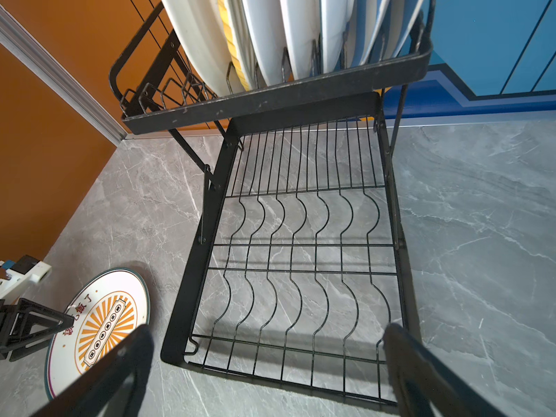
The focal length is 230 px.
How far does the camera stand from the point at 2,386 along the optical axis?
0.404 m

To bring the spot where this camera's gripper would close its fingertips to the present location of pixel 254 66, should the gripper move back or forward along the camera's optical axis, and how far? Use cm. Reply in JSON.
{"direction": "forward", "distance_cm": 8.2}

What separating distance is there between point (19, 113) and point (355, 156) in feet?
2.494

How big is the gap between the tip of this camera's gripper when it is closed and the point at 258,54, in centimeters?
16.5

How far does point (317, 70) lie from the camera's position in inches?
7.02

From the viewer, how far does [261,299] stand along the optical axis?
1.171 feet

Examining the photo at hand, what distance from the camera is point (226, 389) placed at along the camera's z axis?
1.027ft

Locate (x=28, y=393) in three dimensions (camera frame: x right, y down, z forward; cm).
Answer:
(-42.6, 29.4, 38.5)

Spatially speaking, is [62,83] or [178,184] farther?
[62,83]

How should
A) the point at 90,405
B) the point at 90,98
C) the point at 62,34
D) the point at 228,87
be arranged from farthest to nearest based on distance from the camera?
1. the point at 90,98
2. the point at 62,34
3. the point at 228,87
4. the point at 90,405

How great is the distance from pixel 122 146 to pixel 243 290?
58.7 cm

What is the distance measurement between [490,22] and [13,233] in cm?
97.6

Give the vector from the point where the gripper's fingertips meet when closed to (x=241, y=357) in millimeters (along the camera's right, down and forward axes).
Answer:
(-48, 143, 230)

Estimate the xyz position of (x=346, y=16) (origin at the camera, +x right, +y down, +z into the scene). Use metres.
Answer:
(0.045, -0.118, 0.154)

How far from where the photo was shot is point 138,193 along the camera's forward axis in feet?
1.820

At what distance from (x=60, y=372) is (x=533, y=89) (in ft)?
2.920

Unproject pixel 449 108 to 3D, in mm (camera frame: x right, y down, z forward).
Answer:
(310, -169, 436)

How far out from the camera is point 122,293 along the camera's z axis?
0.428m

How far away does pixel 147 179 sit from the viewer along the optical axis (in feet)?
1.862

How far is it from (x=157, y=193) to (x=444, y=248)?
555 mm

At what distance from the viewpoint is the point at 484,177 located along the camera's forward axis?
1.173 feet

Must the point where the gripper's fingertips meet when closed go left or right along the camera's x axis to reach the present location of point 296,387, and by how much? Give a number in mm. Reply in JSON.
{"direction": "right", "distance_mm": 24}

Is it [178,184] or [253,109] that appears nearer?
[253,109]

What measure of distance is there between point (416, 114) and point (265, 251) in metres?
0.373

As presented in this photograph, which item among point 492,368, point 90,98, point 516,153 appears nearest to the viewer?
point 492,368

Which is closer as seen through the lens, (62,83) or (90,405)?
(90,405)

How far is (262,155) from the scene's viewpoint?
0.497 m
